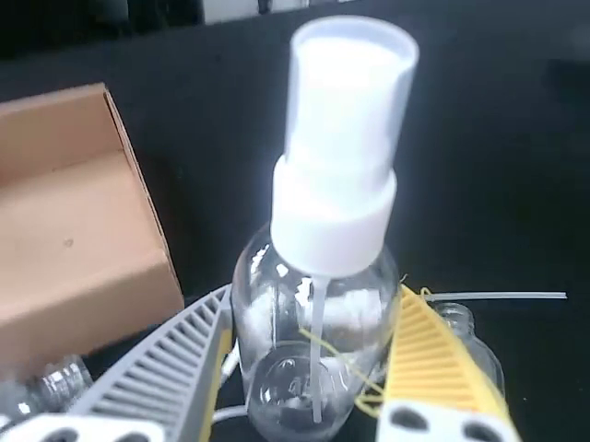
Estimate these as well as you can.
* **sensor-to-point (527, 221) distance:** 11.3 inches
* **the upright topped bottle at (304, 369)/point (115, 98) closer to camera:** the upright topped bottle at (304, 369)
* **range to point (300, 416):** 4.6 inches
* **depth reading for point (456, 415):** 2.8 inches
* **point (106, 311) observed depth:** 8.0 inches
